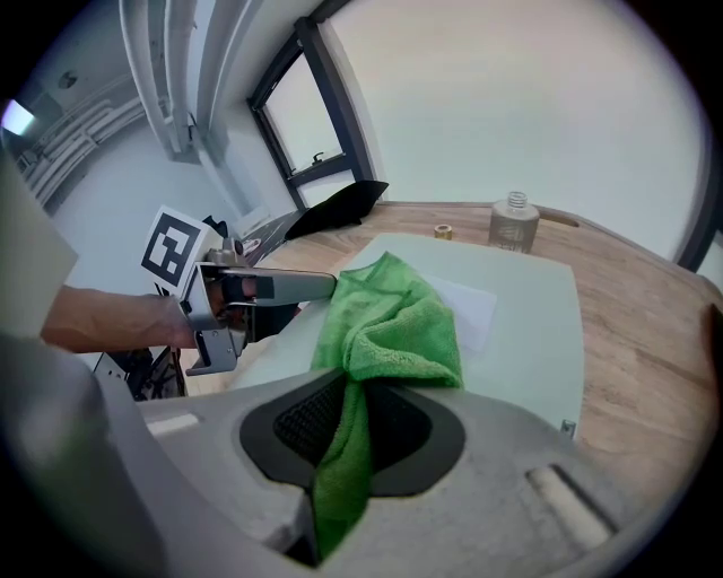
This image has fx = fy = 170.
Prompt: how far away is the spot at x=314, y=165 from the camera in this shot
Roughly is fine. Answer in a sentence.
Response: It's about 107 cm away.

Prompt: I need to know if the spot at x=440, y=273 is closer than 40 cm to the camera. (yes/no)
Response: yes

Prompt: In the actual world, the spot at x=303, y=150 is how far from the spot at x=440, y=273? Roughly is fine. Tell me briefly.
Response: Straight line: 149 cm.

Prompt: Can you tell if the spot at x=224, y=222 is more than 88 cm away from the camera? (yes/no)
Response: yes

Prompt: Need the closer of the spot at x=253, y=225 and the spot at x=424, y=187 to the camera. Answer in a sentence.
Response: That would be the spot at x=424, y=187.

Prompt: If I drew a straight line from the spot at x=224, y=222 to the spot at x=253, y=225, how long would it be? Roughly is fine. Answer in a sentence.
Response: They're about 62 cm apart.

